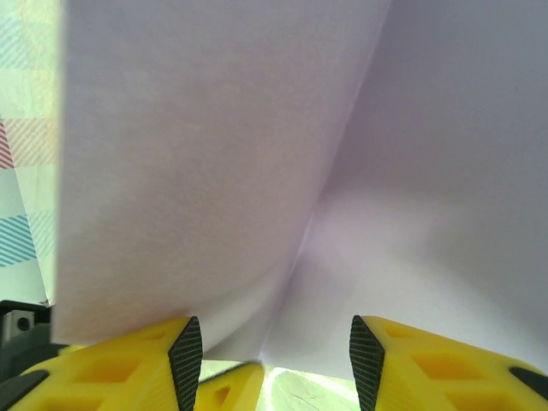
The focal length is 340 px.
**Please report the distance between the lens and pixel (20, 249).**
602 mm

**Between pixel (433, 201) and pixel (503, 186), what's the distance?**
19 mm

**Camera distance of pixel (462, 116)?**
93 mm

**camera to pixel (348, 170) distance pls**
122 mm

